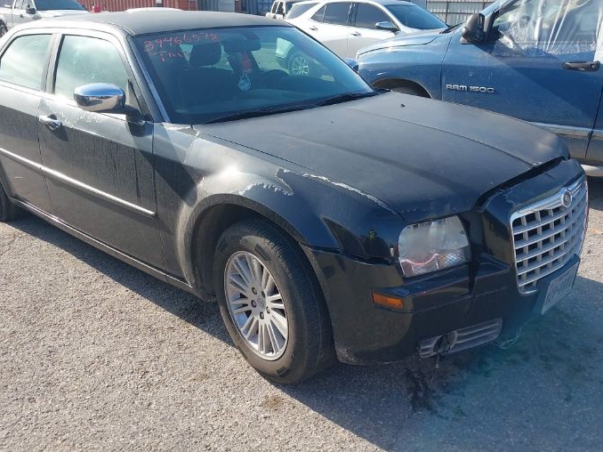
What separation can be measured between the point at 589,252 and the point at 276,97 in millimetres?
2509

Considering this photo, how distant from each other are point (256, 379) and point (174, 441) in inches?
22.0

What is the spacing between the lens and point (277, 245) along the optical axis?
2678 mm

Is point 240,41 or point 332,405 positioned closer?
point 332,405

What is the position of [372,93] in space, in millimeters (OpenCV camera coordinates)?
(464, -868, 4026)

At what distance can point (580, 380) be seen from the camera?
9.76 feet

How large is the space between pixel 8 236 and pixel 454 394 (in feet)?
12.1

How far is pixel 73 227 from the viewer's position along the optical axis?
4.05 metres

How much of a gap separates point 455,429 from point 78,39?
3.14m

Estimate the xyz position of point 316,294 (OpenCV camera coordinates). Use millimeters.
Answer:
(62, 292, 2626)

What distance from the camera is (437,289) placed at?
243cm

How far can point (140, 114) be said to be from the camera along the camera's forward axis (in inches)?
129

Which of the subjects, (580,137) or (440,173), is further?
(580,137)

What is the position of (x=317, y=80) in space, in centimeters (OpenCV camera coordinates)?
(10, -93, 392)

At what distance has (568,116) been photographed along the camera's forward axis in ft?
17.1

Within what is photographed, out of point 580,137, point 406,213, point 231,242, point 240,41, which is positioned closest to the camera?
point 406,213

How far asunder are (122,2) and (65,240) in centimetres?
3131

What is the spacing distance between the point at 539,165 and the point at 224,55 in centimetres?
190

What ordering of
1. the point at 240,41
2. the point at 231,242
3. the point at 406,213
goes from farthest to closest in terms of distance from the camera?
the point at 240,41 → the point at 231,242 → the point at 406,213

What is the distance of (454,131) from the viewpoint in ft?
10.5

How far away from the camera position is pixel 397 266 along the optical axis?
7.90 ft

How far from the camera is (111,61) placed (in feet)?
11.6

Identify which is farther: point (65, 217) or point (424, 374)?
point (65, 217)
